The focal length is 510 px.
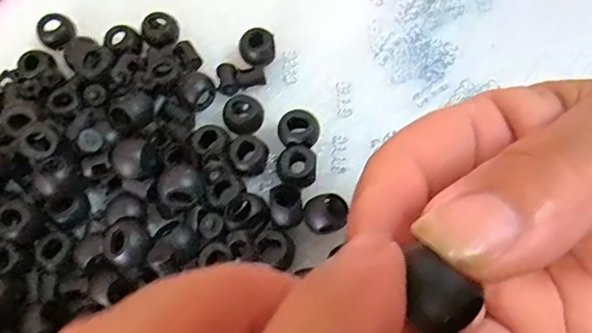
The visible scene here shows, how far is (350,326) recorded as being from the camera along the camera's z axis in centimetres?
6.8

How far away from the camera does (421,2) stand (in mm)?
244

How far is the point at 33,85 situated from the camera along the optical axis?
236mm

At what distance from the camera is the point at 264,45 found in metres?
0.23

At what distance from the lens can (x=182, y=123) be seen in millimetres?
227

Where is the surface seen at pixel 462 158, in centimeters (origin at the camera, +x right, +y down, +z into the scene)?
(4.1, -0.2, 12.5)

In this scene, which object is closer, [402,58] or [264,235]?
[264,235]

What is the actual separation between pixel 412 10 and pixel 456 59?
0.03 meters

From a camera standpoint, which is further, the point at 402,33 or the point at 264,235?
the point at 402,33

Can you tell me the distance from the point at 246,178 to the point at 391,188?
0.11 metres

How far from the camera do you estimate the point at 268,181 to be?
0.706ft

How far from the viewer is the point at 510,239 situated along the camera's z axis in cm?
9.1

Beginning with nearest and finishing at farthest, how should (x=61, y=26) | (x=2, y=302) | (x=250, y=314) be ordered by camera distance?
(x=250, y=314) < (x=2, y=302) < (x=61, y=26)

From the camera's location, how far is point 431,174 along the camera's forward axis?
12.2cm

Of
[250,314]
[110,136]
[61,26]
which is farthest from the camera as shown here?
[61,26]

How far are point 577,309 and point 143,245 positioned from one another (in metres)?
0.15

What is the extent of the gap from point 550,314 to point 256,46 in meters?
0.16

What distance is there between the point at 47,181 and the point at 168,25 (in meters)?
0.09

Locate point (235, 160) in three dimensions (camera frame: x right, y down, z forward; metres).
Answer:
(-0.025, -0.003, 0.213)

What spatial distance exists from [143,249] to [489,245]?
14.3 centimetres

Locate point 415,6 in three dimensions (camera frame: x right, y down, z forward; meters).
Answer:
(0.057, -0.076, 0.243)

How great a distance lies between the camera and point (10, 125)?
22.0 cm

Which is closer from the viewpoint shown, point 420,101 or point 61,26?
point 420,101
